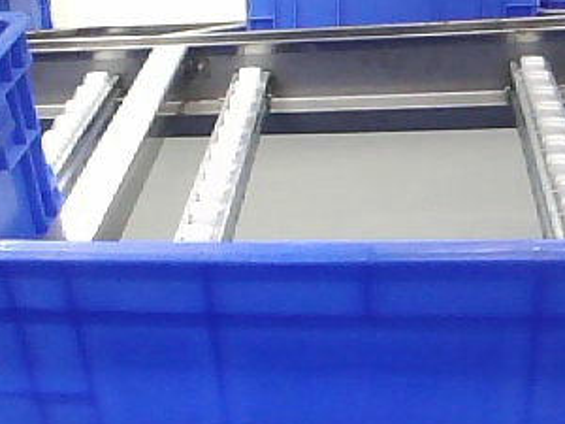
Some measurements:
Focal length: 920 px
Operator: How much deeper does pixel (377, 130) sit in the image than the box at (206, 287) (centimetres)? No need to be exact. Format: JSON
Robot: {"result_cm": 60}
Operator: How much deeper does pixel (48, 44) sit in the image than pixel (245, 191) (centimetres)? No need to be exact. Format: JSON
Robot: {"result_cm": 20}
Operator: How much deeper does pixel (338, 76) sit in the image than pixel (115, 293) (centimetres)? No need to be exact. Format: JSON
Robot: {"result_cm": 59}
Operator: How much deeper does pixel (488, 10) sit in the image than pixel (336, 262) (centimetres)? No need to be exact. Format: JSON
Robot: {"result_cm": 88}
